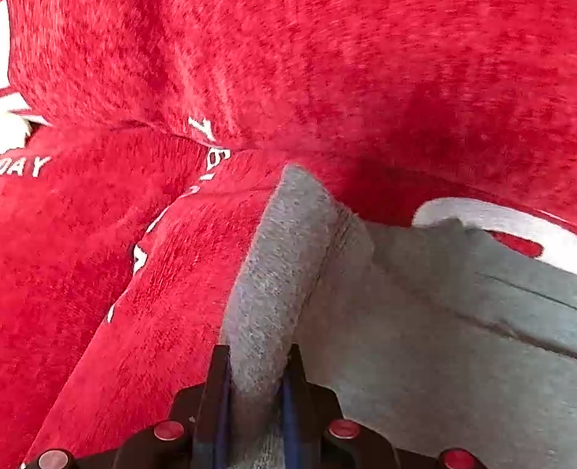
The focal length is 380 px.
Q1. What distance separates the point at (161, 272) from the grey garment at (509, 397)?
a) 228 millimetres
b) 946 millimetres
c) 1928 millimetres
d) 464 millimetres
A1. a

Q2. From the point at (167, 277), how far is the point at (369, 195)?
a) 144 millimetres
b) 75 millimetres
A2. a

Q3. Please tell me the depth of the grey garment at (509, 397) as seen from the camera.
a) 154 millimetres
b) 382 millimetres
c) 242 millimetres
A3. a

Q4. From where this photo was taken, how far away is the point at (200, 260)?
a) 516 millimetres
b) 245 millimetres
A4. b

